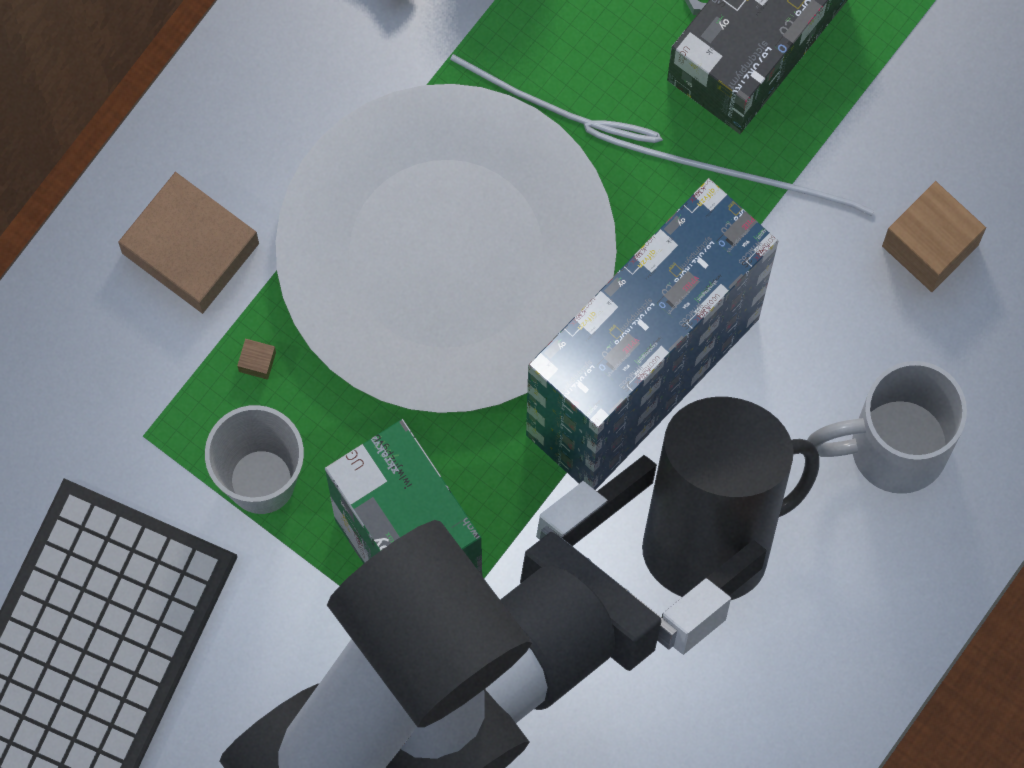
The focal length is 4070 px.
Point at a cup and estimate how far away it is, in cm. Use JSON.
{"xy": [255, 457], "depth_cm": 278.5}
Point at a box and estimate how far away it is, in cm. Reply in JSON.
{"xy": [649, 336], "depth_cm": 259.8}
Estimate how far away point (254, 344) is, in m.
2.789
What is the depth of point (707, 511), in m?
2.642
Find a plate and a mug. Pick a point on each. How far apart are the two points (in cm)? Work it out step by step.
Plate: pixel (442, 245), depth ≈ 282.0 cm
Mug: pixel (720, 490), depth ≈ 263.0 cm
Difference in the image plane ≈ 24.6 cm
Depth difference = 282.0 - 263.0 = 19.0 cm
Total distance = √(difference in the image plane² + depth difference²) = √(24.6² + 19.0²) = 31.1 cm
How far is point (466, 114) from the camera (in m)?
2.831
